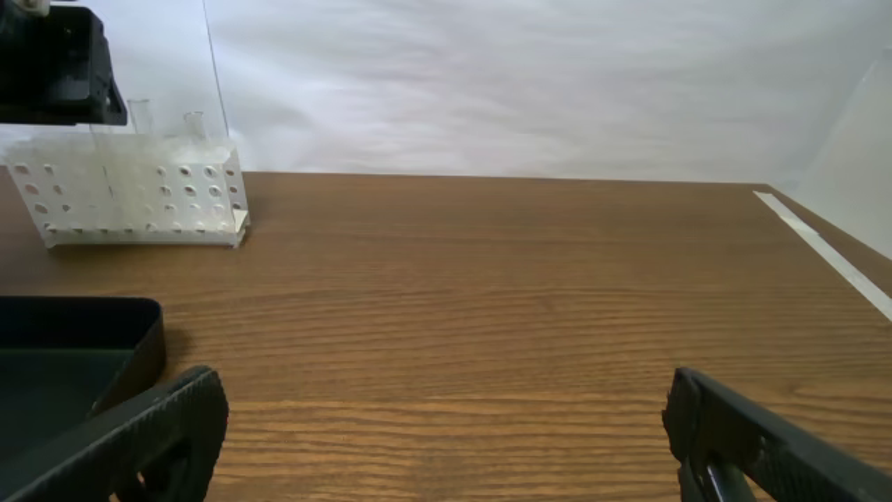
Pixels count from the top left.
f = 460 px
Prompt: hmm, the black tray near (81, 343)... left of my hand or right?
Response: left

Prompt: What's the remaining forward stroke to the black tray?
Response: 14.6 centimetres

